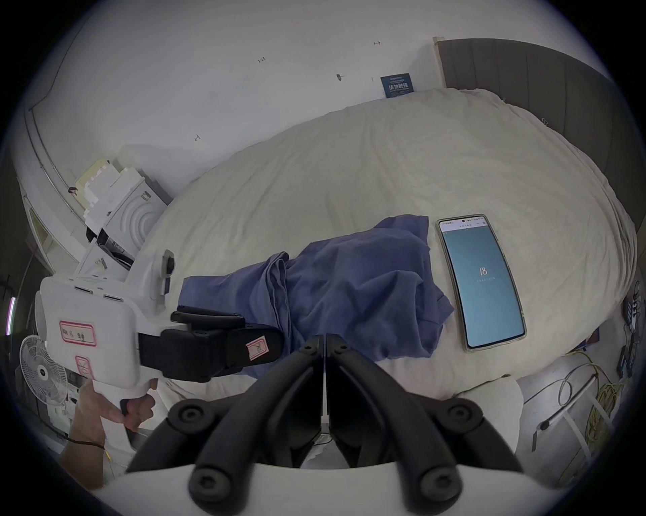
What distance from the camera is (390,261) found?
17.2 cm

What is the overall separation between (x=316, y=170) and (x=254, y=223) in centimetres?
18.5

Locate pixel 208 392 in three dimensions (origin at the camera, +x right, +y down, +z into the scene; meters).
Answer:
(-0.183, 0.216, 0.221)

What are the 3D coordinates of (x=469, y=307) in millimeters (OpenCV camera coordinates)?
(150, 50, 154)

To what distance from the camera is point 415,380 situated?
0.144 meters

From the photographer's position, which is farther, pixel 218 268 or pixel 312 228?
pixel 218 268

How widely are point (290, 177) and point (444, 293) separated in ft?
1.350

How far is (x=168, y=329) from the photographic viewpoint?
9.0 cm

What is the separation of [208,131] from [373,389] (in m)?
1.460

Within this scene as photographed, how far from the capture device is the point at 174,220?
72.6cm

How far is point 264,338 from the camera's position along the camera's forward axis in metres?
0.154

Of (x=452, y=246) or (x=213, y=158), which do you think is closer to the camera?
(x=452, y=246)

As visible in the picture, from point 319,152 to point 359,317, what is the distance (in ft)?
1.535

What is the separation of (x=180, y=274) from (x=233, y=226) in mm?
194

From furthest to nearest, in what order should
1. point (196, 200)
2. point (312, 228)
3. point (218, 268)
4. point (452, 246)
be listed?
point (196, 200) > point (218, 268) > point (312, 228) > point (452, 246)

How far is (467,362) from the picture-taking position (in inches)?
5.17

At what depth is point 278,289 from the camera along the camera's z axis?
208 mm

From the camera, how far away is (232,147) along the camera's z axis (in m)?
1.042

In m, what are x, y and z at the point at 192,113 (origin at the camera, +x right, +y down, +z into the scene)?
(-0.836, -0.937, 0.799)

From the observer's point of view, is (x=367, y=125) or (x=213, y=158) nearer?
(x=367, y=125)

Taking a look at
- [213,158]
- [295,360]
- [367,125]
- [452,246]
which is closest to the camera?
[295,360]

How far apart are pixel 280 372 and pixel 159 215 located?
172.7cm

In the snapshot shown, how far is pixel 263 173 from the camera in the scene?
0.529 m
